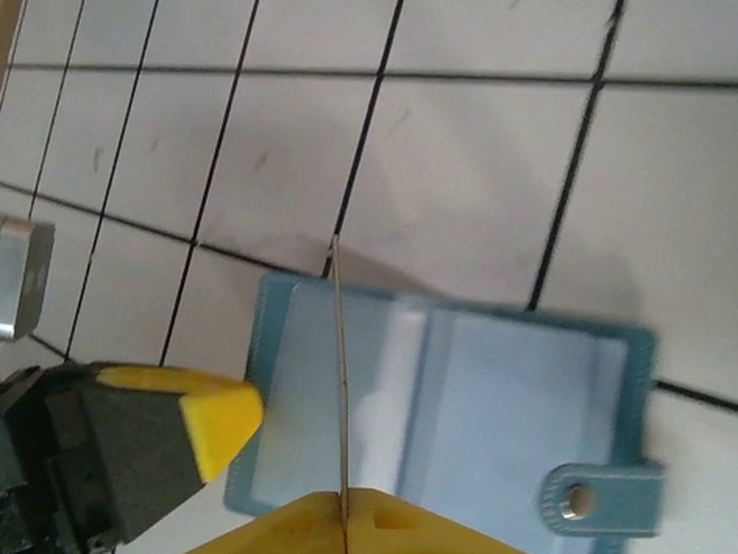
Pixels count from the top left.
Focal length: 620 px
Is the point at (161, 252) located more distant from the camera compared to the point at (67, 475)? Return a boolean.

true

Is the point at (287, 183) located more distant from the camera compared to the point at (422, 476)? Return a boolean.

true

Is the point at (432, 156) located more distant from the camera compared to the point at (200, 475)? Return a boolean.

true

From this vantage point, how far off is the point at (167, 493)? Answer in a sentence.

The point at (167, 493) sits 21.4 centimetres from the camera.

